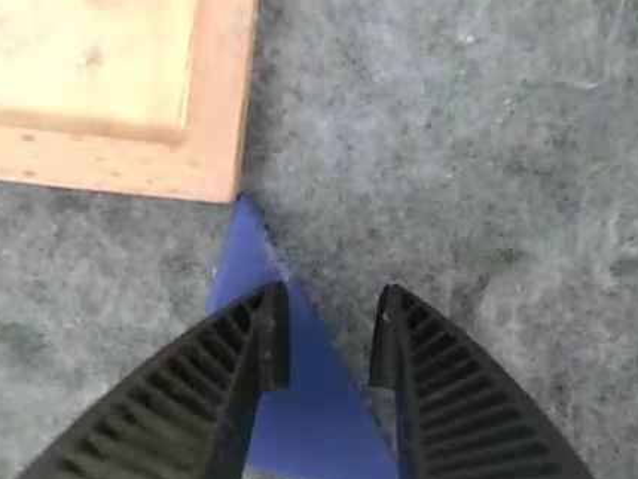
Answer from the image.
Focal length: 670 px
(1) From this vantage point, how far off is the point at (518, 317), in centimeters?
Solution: 14.0 centimeters
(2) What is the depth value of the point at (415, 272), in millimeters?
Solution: 138 millimeters
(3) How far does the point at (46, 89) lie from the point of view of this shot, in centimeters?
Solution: 12.7 centimeters
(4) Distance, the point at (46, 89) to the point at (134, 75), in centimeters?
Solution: 1.7 centimeters
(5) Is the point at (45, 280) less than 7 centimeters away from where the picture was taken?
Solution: no
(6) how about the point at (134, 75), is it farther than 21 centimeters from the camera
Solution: no
